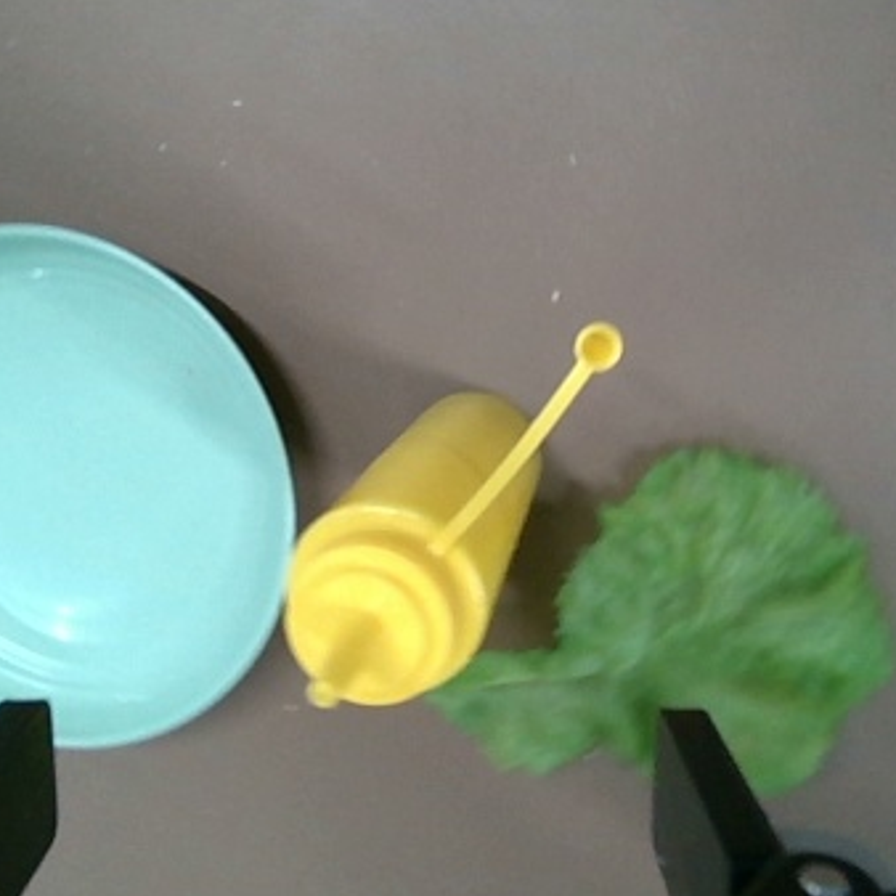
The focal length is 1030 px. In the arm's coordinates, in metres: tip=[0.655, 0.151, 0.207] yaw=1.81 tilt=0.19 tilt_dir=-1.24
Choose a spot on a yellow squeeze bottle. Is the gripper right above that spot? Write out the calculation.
Yellow squeeze bottle: pixel (398, 571)
Spot straight below the gripper: (427, 603)
Error right in the image ≈ -0.007 m
Error up in the image ≈ 0.007 m
Image right, in the arm's axes = (cos(yaw), sin(yaw)) = (cos(1.81), sin(1.81)) = (-0.237, 0.972)
Image up, in the arm's axes = (-sin(yaw), cos(yaw)) = (-0.972, -0.237)
Move = error right × image right + error up × image up = -0.007 × (-0.237, 0.972) + 0.007 × (-0.972, -0.237) = (-0.005, -0.008) m
Target = tip + move = (0.655, 0.151) + (-0.005, -0.008) = (0.650, 0.143) m
Distance to move = √((-0.005)² + (-0.008)²) = 0.009 m
Lined up (within 0.02 m)? 0.009 < 0.02, so yes
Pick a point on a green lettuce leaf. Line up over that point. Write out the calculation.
Green lettuce leaf: pixel (722, 597)
Spot straight below the gripper: (427, 603)
Error right in the image ≈ 0.074 m
Error up in the image ≈ -0.046 m
Image right, in the arm's axes = (cos(yaw), sin(yaw)) = (cos(1.81), sin(1.81)) = (-0.237, 0.972)
Image up, in the arm's axes = (-sin(yaw), cos(yaw)) = (-0.972, -0.237)
Move = error right × image right + error up × image up = 0.074 × (-0.237, 0.972) + (-0.046) × (-0.972, -0.237) = (0.027, 0.083) m
Target = tip + move = (0.655, 0.151) + (0.027, 0.083) = (0.682, 0.234) m
Distance to move = √(0.027² + 0.083²) = 0.087 m
Already lined up (within 0.02 m)? 0.087 ≥ 0.02, so no
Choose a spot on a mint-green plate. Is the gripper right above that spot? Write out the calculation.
Mint-green plate: pixel (49, 497)
Spot straight below the gripper: (427, 603)
Error right in the image ≈ -0.174 m
Error up in the image ≈ -0.023 m, after correcting for the viewing angle (in raw pixels, the point is above the landing spot)
Image right, in the arm's axes = (cos(yaw), sin(yaw)) = (cos(1.81), sin(1.81)) = (-0.237, 0.972)
Image up, in the arm's axes = (-sin(yaw), cos(yaw)) = (-0.972, -0.237)
Move = error right × image right + error up × image up = -0.174 × (-0.237, 0.972) + (-0.023) × (-0.972, -0.237) = (0.064, -0.164) m
Target = tip + move = (0.655, 0.151) + (0.064, -0.164) = (0.719, -0.013) m
Distance to move = √(0.064² + (-0.164)²) = 0.176 m
Lined up (within 0.02 m)? 0.176 ≥ 0.02, so no
